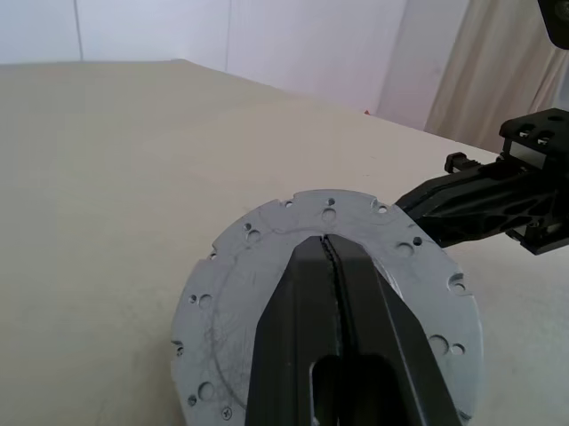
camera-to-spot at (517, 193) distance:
15 cm
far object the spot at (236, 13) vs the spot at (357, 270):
the spot at (236, 13)
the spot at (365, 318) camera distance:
6 cm
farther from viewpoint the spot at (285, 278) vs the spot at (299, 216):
the spot at (299, 216)
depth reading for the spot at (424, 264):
10 cm
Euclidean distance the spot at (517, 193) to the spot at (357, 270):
12 cm
